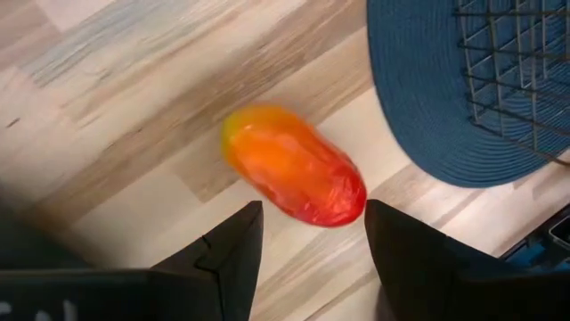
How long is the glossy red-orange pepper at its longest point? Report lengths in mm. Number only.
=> 103
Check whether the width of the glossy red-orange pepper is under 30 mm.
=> no
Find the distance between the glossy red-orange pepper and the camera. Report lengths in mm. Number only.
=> 167
